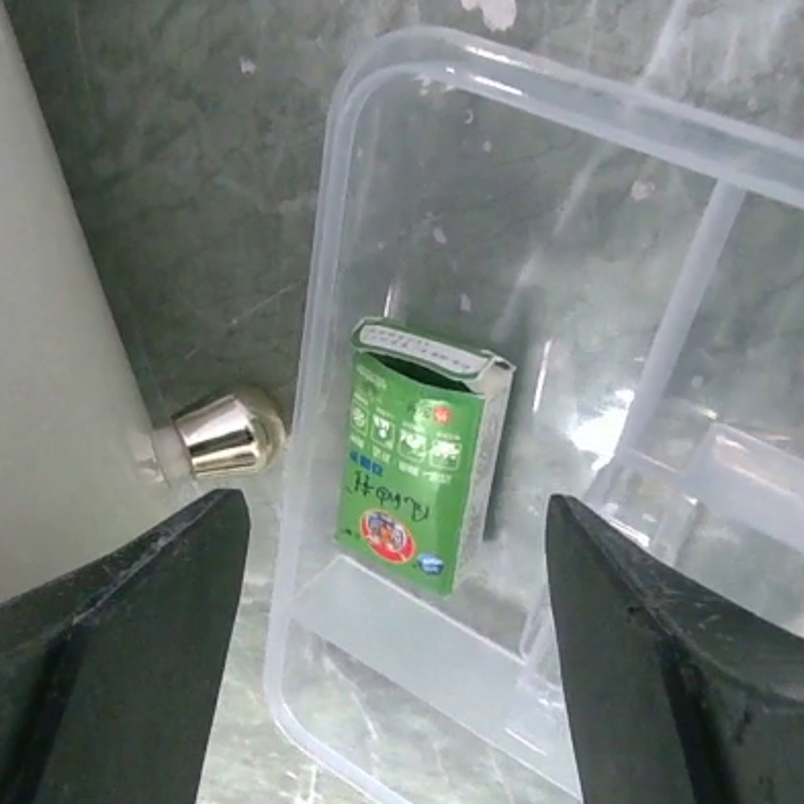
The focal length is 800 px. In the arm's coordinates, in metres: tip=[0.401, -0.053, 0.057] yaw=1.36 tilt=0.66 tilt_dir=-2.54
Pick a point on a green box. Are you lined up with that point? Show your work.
Green box: pixel (414, 459)
Going straight down, the gripper lands at: (510, 442)
Gap right in the image ≈ -0.017 m
Gap up in the image ≈ -0.003 m
Image right, in the arm's axes = (cos(yaw), sin(yaw)) = (cos(1.36), sin(1.36)) = (0.209, 0.978)
Image up, in the arm's axes = (-sin(yaw), cos(yaw)) = (-0.978, 0.209)
Move = gap right × image right + gap up × image up = -0.017 × (0.209, 0.978) + (-0.003) × (-0.978, 0.209) = (-0.001, -0.017) m
Target = tip + move = (0.401, -0.053) + (-0.001, -0.017) = (0.400, -0.070) m
Distance to move = √((-0.001)² + (-0.017)²) = 0.017 m
Lined up (within 0.02 m)? 0.017 < 0.02, so yes
